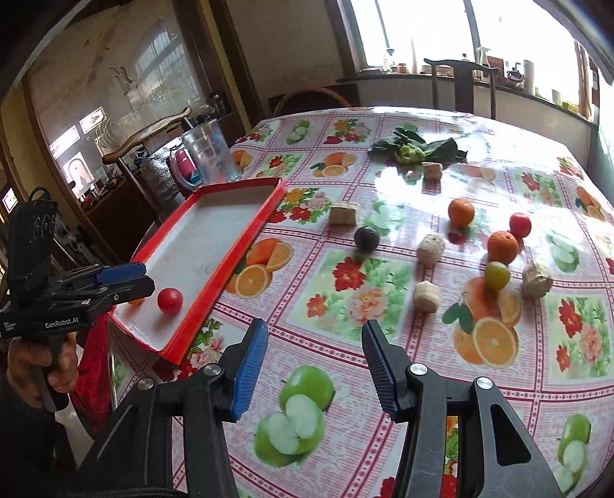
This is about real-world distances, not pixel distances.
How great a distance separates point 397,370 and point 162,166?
931 mm

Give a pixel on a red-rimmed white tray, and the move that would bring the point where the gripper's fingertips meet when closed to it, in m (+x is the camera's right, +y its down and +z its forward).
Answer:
[246, 245], offset (-0.082, -0.058, 0.150)

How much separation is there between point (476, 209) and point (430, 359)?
21.3cm

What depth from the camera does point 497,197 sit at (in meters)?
0.254

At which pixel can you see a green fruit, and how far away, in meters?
[497, 275], 0.164 meters

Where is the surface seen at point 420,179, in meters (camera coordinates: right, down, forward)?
(0.162, -0.127, 0.316)

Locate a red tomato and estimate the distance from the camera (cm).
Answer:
(170, 301), 23.1 cm

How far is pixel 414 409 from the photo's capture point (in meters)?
0.060

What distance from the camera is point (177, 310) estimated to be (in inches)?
9.39

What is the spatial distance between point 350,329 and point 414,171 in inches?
11.12

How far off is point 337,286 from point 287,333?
0.065 meters

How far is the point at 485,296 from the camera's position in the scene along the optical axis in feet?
0.571

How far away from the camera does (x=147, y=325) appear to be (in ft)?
0.800

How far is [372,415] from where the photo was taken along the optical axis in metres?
0.138

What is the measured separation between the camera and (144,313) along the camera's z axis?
25.9cm

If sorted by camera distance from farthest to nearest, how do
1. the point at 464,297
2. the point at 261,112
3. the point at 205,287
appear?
1. the point at 261,112
2. the point at 205,287
3. the point at 464,297

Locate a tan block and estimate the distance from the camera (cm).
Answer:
[342, 213], 27.2 cm

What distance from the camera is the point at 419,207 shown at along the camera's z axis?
27.6 cm

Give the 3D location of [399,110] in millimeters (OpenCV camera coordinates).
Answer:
(200, -353, 434)

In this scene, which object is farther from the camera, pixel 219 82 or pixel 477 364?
pixel 219 82

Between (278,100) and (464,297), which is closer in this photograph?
(464,297)

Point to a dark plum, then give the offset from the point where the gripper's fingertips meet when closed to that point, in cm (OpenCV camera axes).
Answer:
(367, 238), offset (5.4, -6.1, 10.7)
